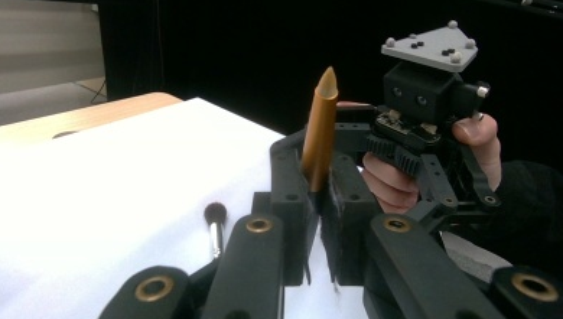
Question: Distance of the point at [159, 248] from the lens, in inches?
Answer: Approximately 11.8 in.

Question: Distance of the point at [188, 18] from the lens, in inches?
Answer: Approximately 49.5 in.

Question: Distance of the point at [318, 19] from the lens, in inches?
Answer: Approximately 39.5 in.

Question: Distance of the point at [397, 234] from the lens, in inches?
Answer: Approximately 2.7 in.

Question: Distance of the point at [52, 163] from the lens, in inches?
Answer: Approximately 14.4 in.

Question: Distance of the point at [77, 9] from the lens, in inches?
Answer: Approximately 57.9 in.

